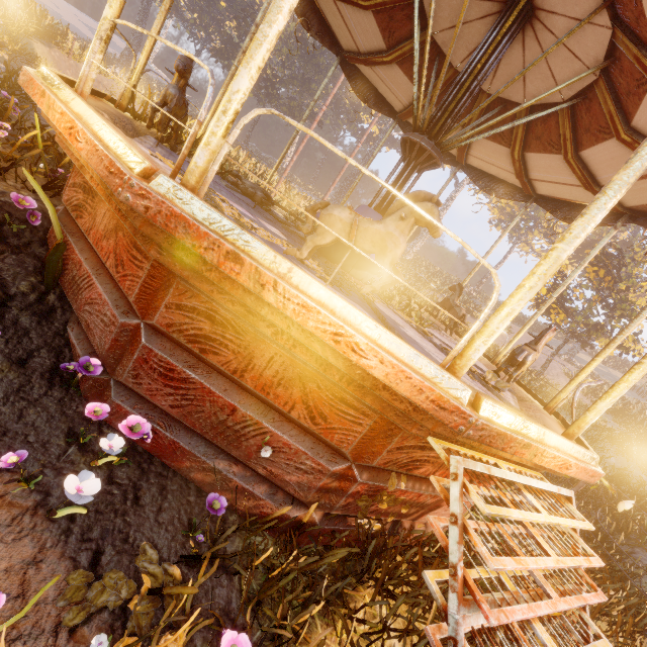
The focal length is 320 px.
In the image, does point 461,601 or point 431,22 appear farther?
point 431,22

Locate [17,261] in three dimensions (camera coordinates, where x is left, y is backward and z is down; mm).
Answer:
(2598, -2748, -528)

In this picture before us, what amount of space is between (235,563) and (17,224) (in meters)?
3.38

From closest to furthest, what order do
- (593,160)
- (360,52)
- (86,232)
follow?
(86,232) → (593,160) → (360,52)

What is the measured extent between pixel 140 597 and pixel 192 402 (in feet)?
3.50

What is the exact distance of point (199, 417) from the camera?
7.68 ft

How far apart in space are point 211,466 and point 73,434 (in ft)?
3.14

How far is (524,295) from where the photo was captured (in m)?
1.78

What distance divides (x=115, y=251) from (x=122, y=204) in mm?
660

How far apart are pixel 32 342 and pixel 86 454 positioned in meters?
1.01

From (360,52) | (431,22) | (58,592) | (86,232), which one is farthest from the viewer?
(360,52)

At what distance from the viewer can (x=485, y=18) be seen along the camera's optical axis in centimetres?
475

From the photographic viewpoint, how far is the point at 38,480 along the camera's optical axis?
189 centimetres

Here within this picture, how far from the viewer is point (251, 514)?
2.49 meters

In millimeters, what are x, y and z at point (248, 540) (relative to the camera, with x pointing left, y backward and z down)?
(552, -2373, 1591)

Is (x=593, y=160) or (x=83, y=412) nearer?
(x=83, y=412)

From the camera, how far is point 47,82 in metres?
2.37

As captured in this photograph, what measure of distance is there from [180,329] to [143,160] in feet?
3.37

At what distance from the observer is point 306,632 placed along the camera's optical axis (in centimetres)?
207

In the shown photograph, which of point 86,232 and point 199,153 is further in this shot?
point 86,232

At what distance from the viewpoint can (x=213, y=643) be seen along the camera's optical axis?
1.74 m

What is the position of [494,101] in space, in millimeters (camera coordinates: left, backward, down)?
(-3083, -5820, -3992)

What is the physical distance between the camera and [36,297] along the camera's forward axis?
267cm
